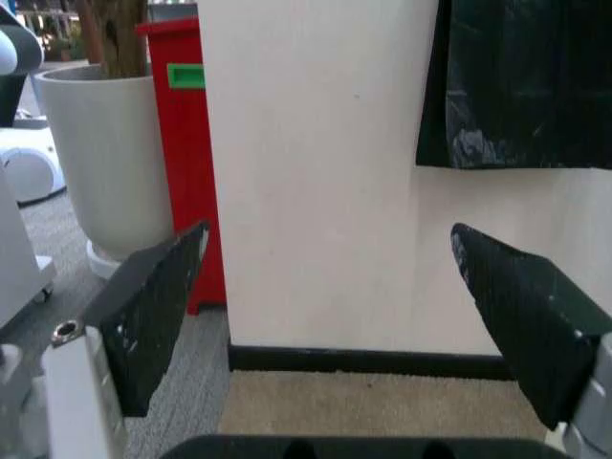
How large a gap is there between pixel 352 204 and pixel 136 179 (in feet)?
1.927

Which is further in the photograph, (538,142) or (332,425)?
(332,425)

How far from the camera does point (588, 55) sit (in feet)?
1.526

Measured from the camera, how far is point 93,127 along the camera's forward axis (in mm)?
760

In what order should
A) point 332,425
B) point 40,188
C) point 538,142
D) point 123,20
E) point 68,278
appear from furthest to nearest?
point 40,188 > point 68,278 > point 123,20 > point 332,425 > point 538,142

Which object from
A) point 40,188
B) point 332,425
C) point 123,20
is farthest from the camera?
point 40,188

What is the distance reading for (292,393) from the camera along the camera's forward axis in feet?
2.374

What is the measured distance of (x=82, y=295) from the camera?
979 millimetres

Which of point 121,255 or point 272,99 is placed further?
point 121,255

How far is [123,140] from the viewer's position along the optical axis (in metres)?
0.781

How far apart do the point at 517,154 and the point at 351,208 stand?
0.295 m

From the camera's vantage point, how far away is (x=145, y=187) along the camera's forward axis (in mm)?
842

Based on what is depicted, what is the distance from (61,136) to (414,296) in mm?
926

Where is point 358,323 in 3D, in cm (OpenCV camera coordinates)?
(12.6, 15.9, 72.2)

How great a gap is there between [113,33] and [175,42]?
0.987ft

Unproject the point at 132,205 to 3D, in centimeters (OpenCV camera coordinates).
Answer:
(-47.3, -5.8, 84.5)

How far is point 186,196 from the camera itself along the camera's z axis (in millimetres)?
784

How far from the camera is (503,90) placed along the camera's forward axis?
1.597 ft

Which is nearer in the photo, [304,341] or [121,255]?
[304,341]

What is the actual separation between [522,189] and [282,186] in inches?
18.32

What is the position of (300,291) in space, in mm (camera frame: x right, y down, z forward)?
(-8, 98, 698)

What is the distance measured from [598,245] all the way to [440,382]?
0.386 m

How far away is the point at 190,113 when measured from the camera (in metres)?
0.718
